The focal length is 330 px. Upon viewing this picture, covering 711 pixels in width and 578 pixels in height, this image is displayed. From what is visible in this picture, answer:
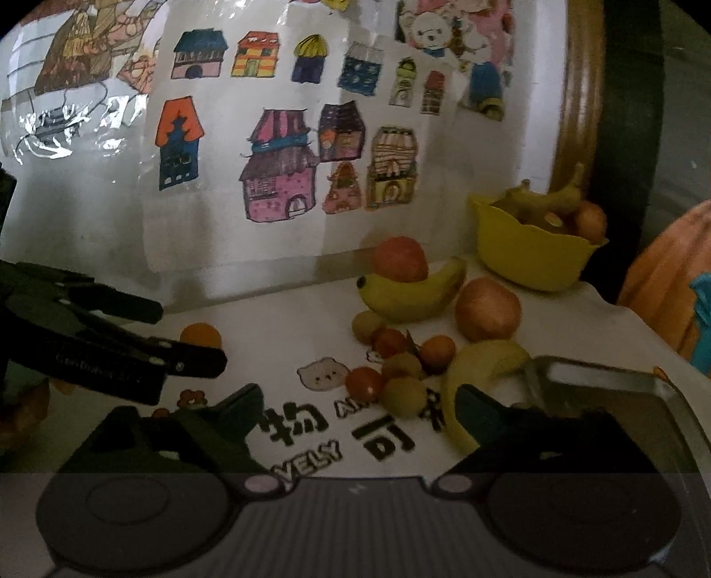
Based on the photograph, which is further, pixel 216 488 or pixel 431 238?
pixel 431 238

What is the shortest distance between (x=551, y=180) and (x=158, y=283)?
0.611 metres

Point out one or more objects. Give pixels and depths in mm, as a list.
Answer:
- metal tray (622, 400): 231 mm
- banana (461, 370): 226 mm

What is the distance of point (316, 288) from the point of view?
14.30 inches

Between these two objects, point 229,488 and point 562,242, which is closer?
point 229,488

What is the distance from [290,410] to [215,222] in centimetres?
18.3

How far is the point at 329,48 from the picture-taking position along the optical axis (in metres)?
0.248

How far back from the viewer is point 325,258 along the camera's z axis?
0.372 m

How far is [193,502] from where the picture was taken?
0.045 metres

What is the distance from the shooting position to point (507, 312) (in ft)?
0.907

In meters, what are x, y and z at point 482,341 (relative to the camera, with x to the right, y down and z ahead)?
(0.104, 0.028, 0.260)

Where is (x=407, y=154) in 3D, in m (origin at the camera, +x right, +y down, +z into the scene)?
(0.061, -0.188, 0.371)

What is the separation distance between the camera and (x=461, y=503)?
0.048 m

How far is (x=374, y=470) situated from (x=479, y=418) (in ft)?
0.302

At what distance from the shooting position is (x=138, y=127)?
0.199 m

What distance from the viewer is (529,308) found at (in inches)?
14.98

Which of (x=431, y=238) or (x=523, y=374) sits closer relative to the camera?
(x=523, y=374)

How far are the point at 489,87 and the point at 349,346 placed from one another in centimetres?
44.3
